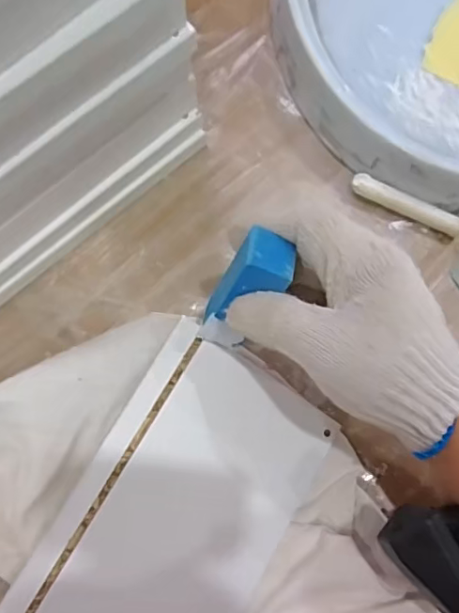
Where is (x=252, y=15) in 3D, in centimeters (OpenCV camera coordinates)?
(2.2, -19.4, 46.3)

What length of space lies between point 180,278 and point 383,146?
159 millimetres

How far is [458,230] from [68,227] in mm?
261

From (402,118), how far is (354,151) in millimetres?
39

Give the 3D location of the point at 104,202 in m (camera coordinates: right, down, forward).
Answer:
(-0.078, -0.057, 0.397)

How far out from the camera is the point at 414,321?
249mm

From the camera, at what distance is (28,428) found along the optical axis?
322 mm

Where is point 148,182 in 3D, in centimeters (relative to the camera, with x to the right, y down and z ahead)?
(-5.1, -7.2, 41.1)

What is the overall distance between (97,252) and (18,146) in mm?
90

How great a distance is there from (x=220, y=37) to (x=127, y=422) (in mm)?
294

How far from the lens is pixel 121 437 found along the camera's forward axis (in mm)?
294

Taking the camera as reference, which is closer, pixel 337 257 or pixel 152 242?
pixel 337 257

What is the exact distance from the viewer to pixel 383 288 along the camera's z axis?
9.87 inches

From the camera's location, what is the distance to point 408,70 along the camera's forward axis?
423mm

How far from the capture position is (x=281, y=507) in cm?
30.3

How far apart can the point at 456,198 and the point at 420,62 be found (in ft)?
0.33

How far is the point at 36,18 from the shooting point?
0.29m

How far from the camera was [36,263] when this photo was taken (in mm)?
383

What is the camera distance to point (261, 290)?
0.922ft
